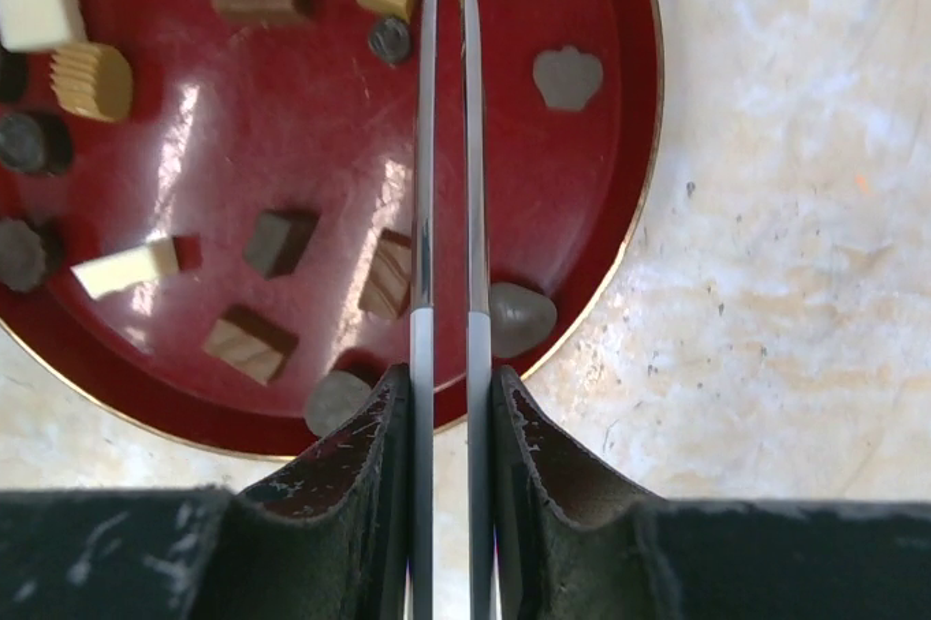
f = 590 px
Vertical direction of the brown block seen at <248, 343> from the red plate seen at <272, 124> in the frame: down
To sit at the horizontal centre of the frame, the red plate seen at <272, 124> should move right.
